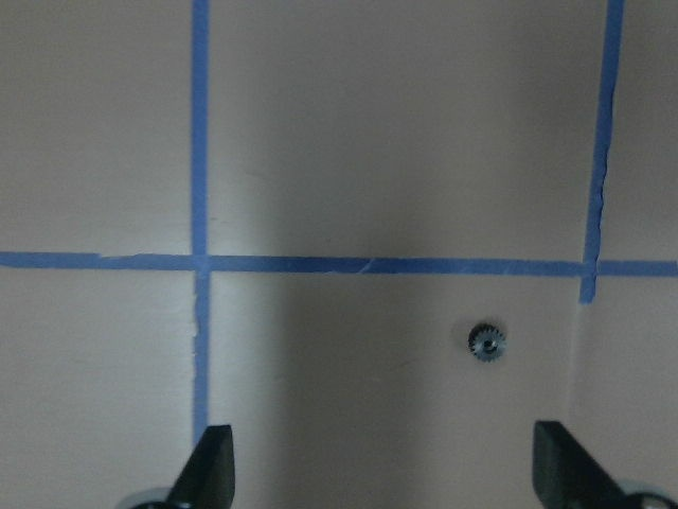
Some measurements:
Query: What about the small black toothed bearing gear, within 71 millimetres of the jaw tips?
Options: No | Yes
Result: No
